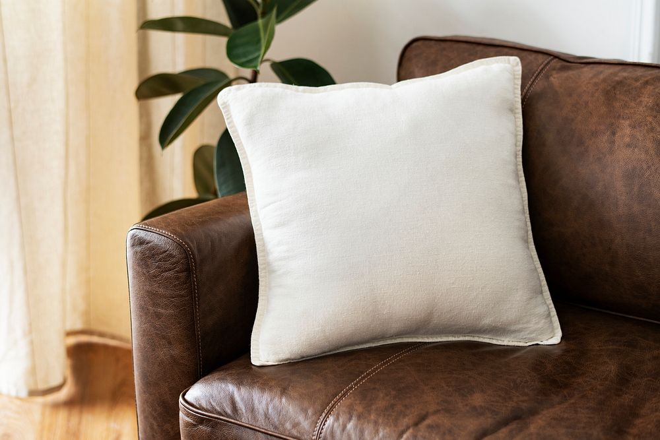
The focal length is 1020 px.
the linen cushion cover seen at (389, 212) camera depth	1.40 m.
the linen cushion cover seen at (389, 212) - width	0.43 m.
